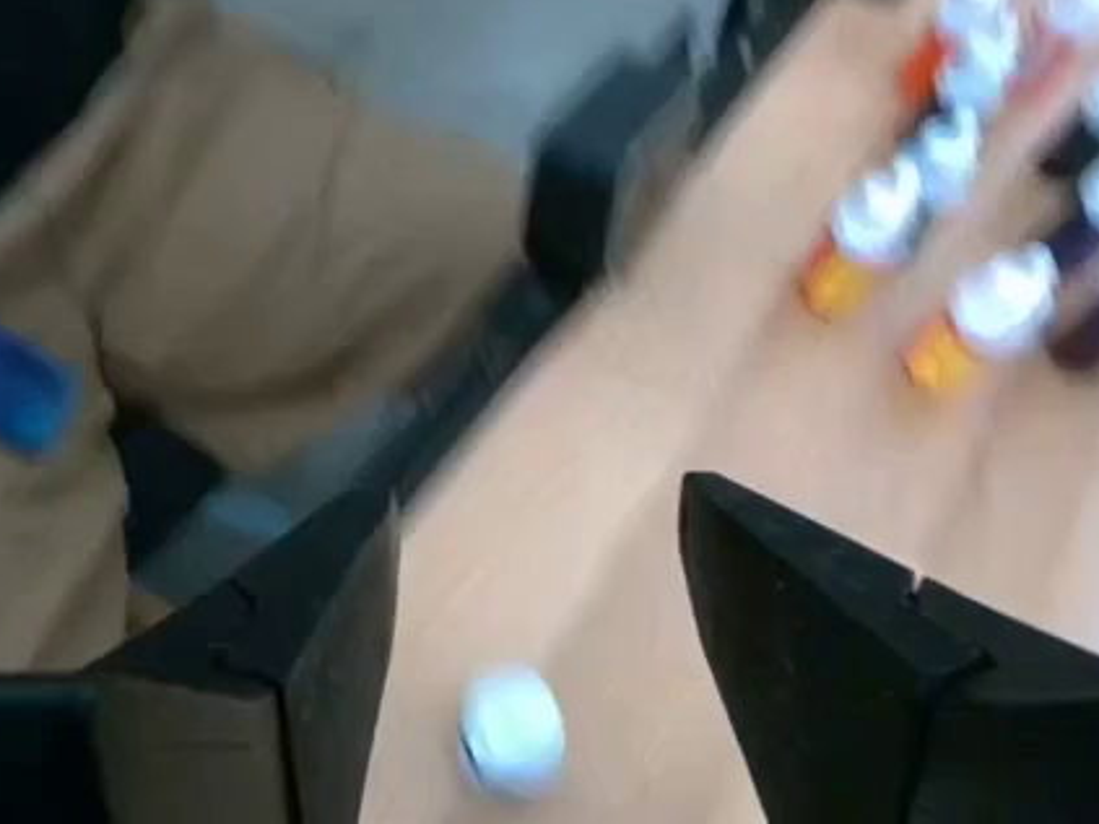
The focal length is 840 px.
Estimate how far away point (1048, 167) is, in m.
0.282
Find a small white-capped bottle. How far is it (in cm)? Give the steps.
Pixel: (1004, 302)
Edge pixels: (961, 281), (1003, 359)
Size in pixels = √((1003 − 961)² + (359 − 281)²) = 89 px
True size ≈ 2.3 cm
Depth = focal length × true size / size in pixels = 840 × 2.3 / 89 = 21.7 cm
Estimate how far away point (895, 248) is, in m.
0.228
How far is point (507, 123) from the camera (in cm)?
135.5
